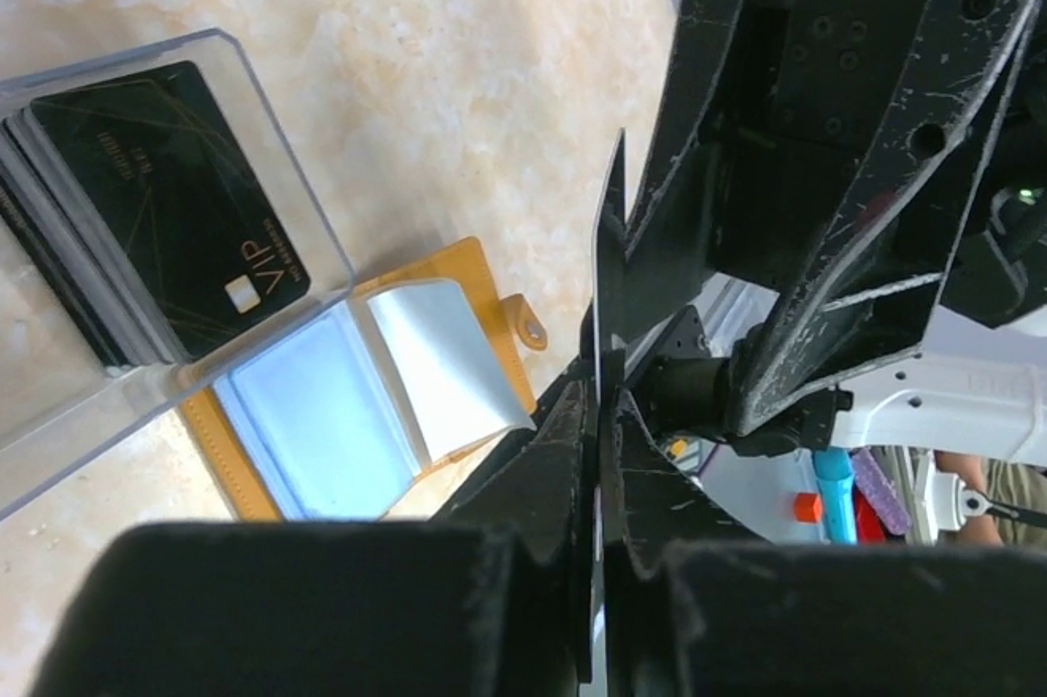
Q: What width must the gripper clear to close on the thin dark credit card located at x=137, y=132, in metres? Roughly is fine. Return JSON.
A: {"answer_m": 0.05}
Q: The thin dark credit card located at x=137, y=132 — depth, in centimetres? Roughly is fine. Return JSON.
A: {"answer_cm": 21}
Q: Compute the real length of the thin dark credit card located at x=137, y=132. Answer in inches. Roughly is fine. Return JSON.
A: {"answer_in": 3}
